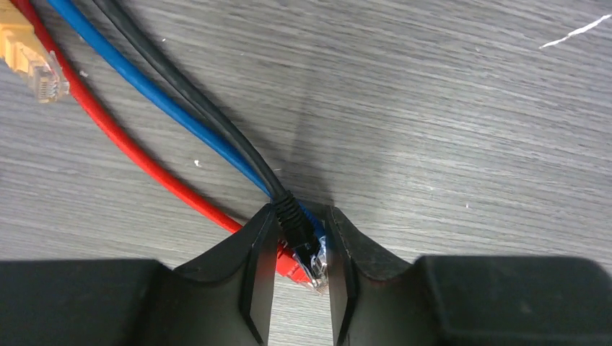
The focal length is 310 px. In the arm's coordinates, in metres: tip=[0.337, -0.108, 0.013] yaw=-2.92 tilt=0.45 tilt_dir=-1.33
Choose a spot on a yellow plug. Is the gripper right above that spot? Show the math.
Yellow plug: at (26, 57)
Spot straight below the gripper: (299, 211)
Offset right in the image: about -0.085 m
Offset up in the image: about 0.072 m
Image right, in the arm's axes = (cos(yaw), sin(yaw)) = (cos(-2.92), sin(-2.92)) = (-0.976, -0.220)
Image up, in the arm's axes = (-sin(yaw), cos(yaw)) = (0.220, -0.976)
Move = offset right * image right + offset up * image up = -0.085 * (-0.976, -0.220) + 0.072 * (0.220, -0.976) = (0.099, -0.052) m
Goal = tip + move = (0.337, -0.108) + (0.099, -0.052) = (0.436, -0.160) m
Distance to move = sqrt(0.099^2 + (-0.052)^2) = 0.112 m
Lined up (within 0.02 m)? 0.112 >= 0.02, so no
